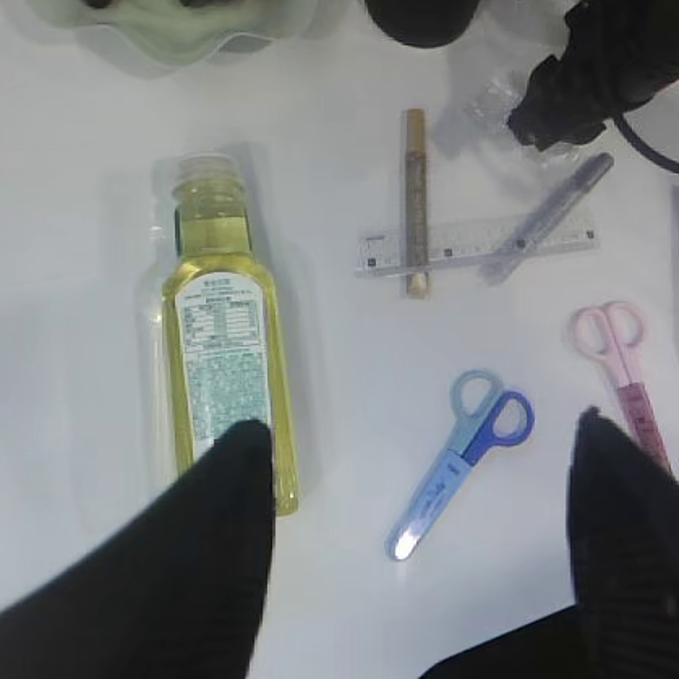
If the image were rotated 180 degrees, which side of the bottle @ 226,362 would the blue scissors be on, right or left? Left.
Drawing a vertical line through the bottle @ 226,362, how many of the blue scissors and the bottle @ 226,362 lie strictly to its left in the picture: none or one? None.
